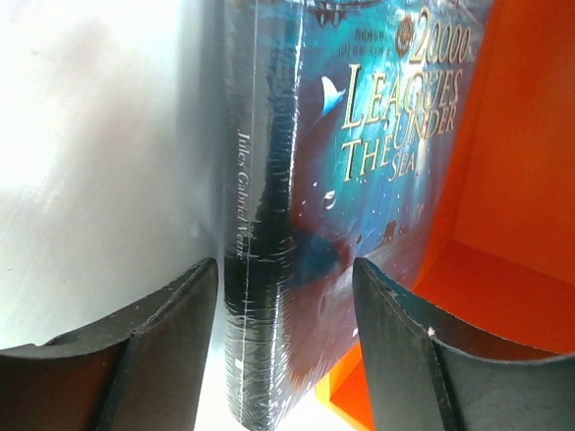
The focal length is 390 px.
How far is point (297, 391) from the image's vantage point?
0.168 m

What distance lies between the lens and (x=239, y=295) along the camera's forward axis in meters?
0.132

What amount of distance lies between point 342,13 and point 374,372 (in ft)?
0.339

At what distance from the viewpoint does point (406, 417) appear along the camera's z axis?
0.081 metres

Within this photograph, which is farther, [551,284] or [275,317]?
[551,284]

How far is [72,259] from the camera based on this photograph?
108 millimetres

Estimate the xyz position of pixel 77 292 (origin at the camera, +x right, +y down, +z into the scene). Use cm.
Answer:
(-6.2, 2.2, 11.3)

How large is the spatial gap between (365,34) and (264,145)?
0.051 m

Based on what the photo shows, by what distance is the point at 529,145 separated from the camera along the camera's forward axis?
0.310 metres

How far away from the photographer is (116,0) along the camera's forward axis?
9.4 cm

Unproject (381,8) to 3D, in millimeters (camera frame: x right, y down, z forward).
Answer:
(31, -68, 125)

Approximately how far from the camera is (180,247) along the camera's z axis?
13.8 cm

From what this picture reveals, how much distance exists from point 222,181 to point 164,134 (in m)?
0.031

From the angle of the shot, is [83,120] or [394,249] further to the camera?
[394,249]

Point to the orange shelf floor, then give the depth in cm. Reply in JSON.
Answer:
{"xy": [530, 289], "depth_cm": 34.3}

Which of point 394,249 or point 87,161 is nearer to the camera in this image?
point 87,161

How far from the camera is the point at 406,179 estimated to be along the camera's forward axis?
192 mm

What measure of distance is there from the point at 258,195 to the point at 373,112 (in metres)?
0.058
